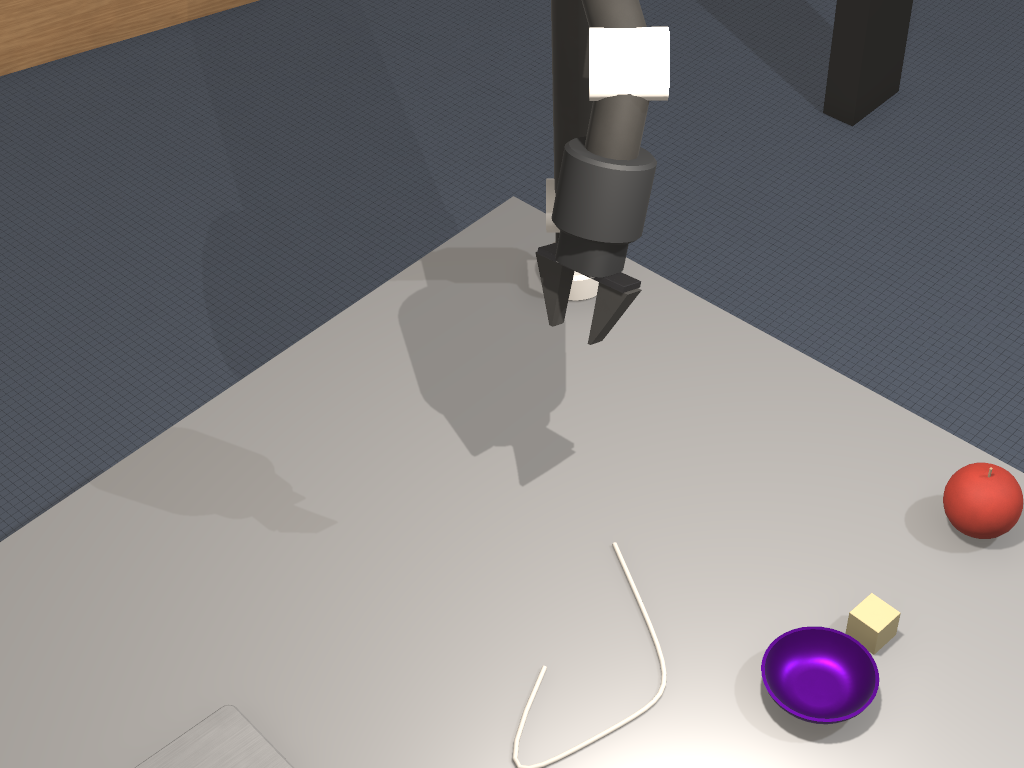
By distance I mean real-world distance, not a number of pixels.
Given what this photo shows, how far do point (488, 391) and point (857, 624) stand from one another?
0.450 meters

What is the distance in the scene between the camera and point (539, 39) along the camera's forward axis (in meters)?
3.466

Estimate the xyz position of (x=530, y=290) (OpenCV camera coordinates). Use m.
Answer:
(0.020, -0.100, 1.750)

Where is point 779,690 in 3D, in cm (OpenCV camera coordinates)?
(22.2, 25.5, 135.8)

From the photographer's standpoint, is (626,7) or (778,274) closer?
(626,7)

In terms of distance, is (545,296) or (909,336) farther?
(909,336)

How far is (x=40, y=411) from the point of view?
8.811ft

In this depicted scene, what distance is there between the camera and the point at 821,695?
135.8 cm

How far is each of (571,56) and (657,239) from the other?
151.6 centimetres

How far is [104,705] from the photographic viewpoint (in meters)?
1.375

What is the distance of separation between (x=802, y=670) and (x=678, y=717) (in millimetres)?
115

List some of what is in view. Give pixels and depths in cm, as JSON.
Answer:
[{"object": "block", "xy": [873, 623], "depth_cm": 137.7}]

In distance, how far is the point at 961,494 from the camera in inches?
57.06

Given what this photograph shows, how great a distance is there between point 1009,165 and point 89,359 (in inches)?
68.19

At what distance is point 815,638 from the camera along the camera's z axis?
54.49 inches

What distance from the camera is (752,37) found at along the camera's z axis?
3.449 metres

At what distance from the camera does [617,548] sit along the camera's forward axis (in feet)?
4.852

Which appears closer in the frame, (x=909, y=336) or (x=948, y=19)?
(x=909, y=336)
